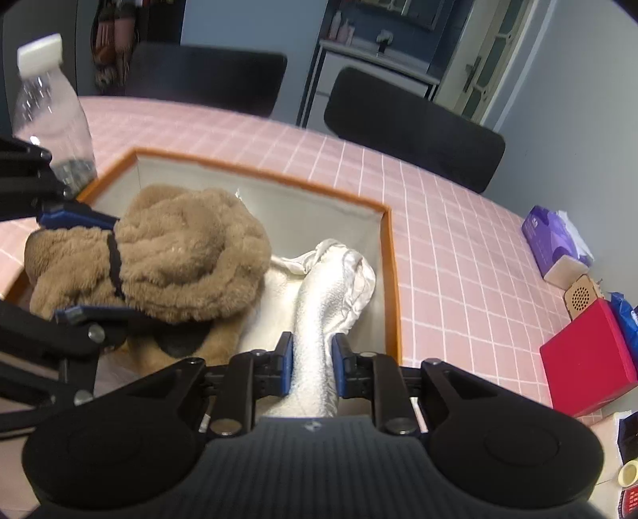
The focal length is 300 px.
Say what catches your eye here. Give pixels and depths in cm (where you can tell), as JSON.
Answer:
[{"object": "red box", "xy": [590, 359]}, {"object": "purple tissue pack", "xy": [554, 240], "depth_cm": 42.5}, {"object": "white cap", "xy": [40, 56]}, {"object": "rolled white terry towel", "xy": [327, 296], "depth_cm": 16.0}]

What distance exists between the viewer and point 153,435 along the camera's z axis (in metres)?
0.048

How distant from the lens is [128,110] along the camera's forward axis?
0.485 m

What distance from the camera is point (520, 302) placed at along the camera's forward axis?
38.4 cm

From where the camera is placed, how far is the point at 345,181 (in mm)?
454

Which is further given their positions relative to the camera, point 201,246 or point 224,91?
point 224,91

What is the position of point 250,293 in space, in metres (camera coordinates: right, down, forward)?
(-0.031, 0.011, 0.139)

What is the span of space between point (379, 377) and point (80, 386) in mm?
94

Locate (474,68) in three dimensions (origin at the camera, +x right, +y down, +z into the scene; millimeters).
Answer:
(937, -1193, 1281)

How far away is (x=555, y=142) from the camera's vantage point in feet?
1.808

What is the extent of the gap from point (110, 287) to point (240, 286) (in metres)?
0.059

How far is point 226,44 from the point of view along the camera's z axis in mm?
1444

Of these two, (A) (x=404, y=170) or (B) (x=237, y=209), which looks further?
(A) (x=404, y=170)

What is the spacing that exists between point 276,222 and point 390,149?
472 mm

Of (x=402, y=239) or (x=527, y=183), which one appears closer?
(x=402, y=239)

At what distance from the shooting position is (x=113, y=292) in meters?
0.104

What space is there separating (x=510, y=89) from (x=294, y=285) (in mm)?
1117

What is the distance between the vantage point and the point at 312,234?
249mm
